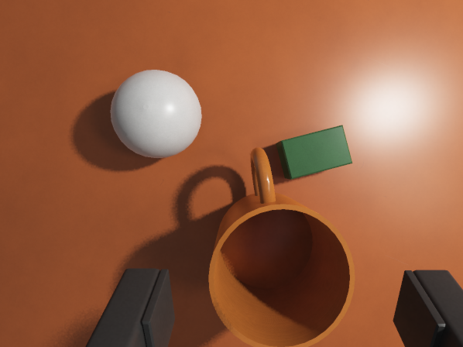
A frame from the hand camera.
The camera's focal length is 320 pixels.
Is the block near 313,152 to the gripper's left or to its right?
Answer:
It's right for the block near 313,152.
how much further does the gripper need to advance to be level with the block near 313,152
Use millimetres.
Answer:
It's 155 millimetres.
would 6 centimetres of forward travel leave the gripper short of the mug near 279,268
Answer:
yes
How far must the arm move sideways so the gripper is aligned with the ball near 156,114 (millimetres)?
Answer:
Maybe 76 millimetres to the left.
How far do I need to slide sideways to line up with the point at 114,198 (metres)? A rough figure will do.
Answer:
0.13 metres to the left to line up with the point at 114,198.
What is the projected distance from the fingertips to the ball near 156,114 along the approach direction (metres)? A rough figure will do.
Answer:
Roughly 0.13 metres ahead of the tips.
